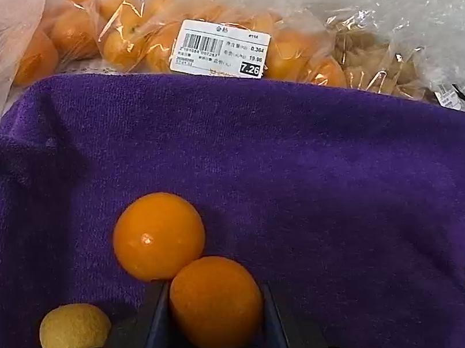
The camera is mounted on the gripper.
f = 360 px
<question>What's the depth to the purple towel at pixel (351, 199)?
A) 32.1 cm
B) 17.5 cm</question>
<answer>B</answer>
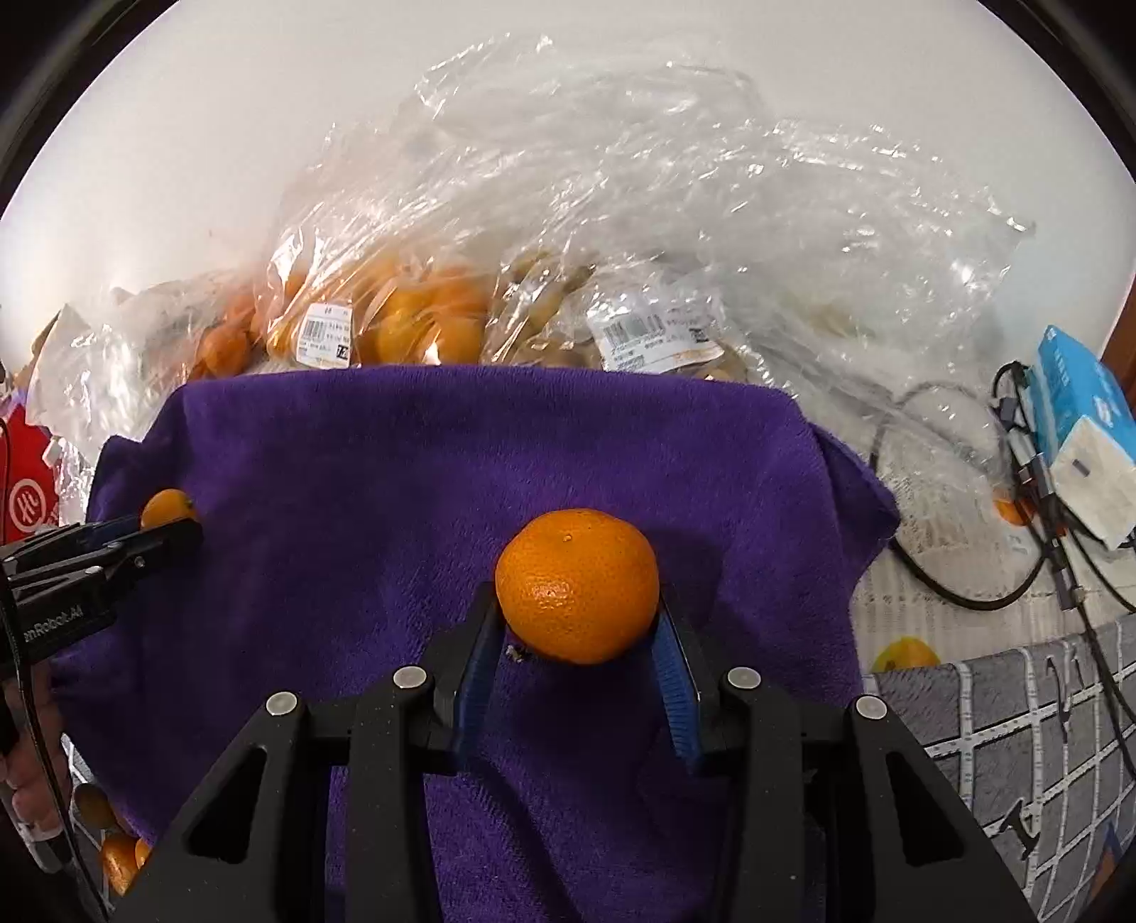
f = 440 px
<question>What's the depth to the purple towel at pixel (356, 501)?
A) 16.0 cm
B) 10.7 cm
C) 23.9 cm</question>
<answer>A</answer>
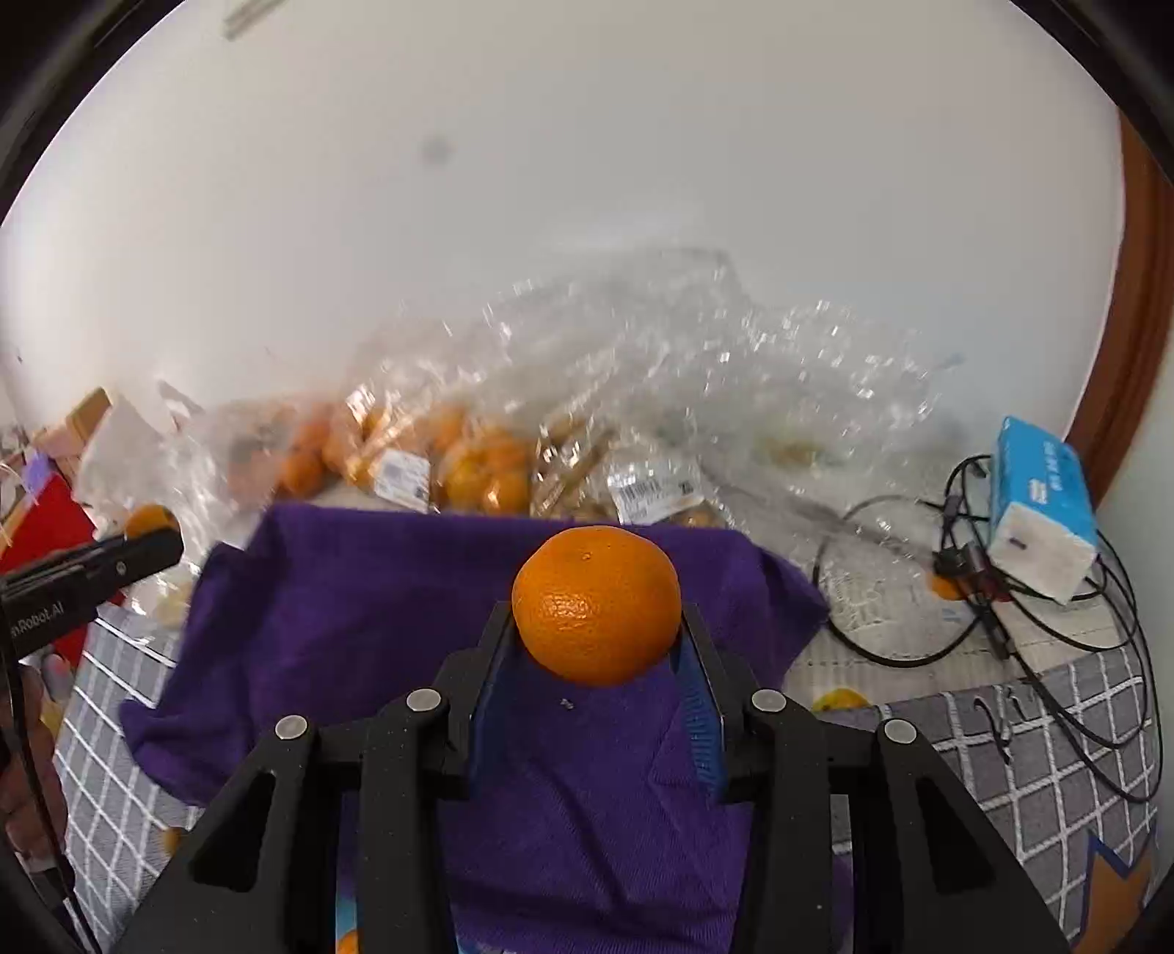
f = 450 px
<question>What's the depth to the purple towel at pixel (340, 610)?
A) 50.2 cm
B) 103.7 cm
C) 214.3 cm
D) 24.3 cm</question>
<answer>D</answer>
